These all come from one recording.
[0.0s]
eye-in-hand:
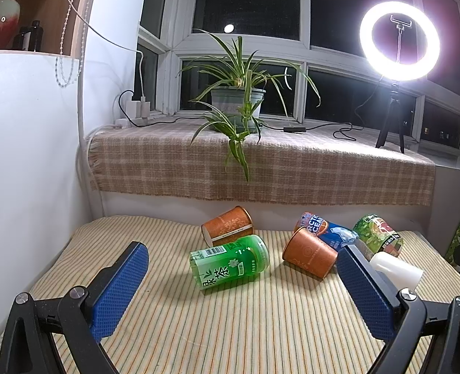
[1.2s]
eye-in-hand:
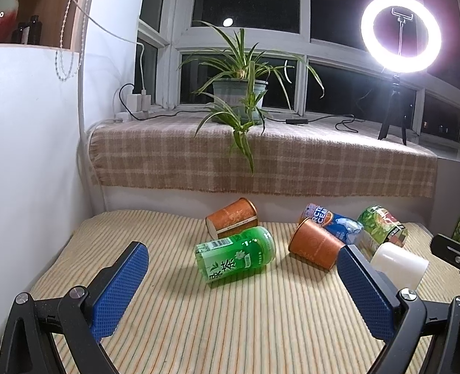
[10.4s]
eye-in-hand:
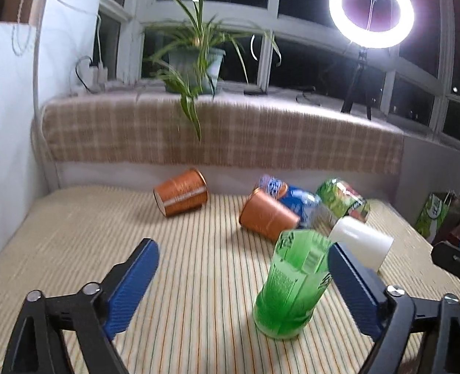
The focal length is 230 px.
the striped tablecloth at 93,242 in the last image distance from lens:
307 mm
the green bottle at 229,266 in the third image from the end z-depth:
322 mm
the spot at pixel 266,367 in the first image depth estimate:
203 mm
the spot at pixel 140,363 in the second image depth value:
185 mm
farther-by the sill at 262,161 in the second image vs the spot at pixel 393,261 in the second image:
197 mm
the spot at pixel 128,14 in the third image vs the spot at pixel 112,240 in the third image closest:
the spot at pixel 112,240 in the third image
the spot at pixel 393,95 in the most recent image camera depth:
1221 mm
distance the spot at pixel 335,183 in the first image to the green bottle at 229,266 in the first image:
311 mm
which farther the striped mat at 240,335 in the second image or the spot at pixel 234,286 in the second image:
the spot at pixel 234,286 in the second image
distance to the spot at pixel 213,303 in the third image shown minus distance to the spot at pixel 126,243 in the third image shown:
-72 mm
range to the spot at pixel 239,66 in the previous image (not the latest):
513 mm
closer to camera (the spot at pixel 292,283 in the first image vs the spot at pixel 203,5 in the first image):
the spot at pixel 292,283 in the first image
